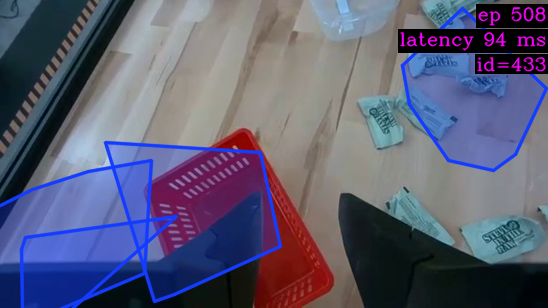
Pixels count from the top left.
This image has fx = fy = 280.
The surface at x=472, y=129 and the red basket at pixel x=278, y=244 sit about 22.0 cm from each other.
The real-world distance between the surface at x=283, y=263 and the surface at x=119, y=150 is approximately 24.4 cm.
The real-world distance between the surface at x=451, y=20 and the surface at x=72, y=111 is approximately 49.4 cm.
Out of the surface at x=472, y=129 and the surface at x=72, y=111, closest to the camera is the surface at x=472, y=129.
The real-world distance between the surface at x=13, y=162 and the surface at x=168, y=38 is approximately 25.2 cm.
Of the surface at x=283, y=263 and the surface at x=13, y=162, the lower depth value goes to the surface at x=283, y=263.
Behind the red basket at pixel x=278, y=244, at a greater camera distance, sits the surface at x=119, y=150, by 7.7 cm.
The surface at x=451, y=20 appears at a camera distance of 31.1 cm.
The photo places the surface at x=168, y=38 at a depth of 39.2 cm.
